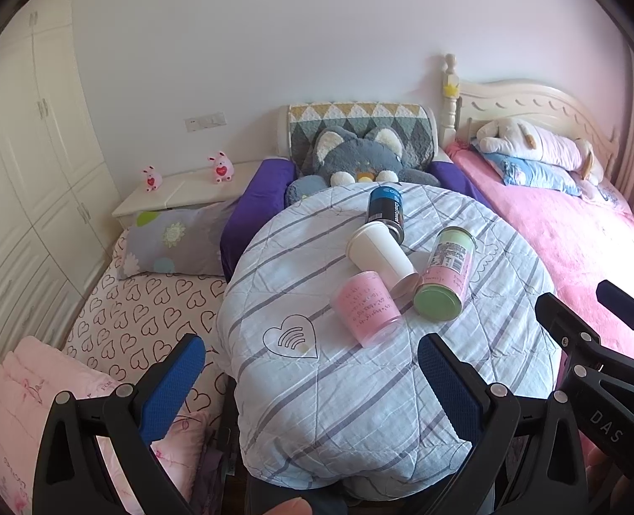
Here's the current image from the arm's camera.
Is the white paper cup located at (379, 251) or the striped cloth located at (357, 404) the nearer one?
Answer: The striped cloth.
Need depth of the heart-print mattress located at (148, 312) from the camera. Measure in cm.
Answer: 87.2 cm.
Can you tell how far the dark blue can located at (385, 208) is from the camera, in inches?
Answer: 15.4 in.
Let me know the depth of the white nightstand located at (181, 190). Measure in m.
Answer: 1.245 m.
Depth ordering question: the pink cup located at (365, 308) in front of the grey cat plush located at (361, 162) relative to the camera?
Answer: Yes.
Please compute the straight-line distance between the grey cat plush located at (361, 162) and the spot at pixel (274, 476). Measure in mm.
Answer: 1016 mm.
